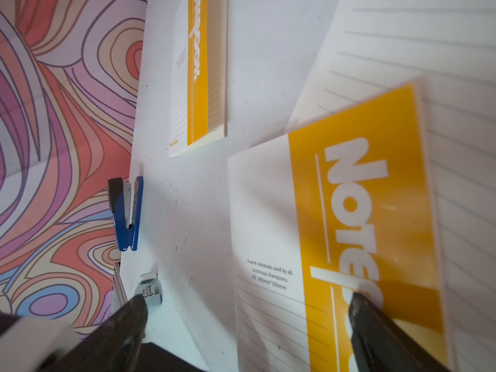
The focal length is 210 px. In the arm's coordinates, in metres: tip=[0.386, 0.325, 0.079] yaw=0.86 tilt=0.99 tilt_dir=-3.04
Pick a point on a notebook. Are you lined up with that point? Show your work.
Notebook: at (480, 50)
Spot straight below the gripper: (319, 281)
Offset right in the image ≈ 0.079 m
Offset up in the image ≈ 0.098 m
Image right, in the arm's axes = (cos(yaw), sin(yaw)) = (cos(0.86), sin(0.86)) = (0.652, 0.758)
Image up, in the arm's axes = (-sin(yaw), cos(yaw)) = (-0.758, 0.652)
Move = offset right × image right + offset up × image up = 0.079 × (0.652, 0.758) + 0.098 × (-0.758, 0.652) = (-0.023, 0.124) m
New position = tip + move = (0.386, 0.325) + (-0.023, 0.124) = (0.363, 0.449) m
Distance to move = √((-0.023)² + 0.124²) = 0.126 m
Lined up (within 0.02 m)? 0.126 ≥ 0.02, so no
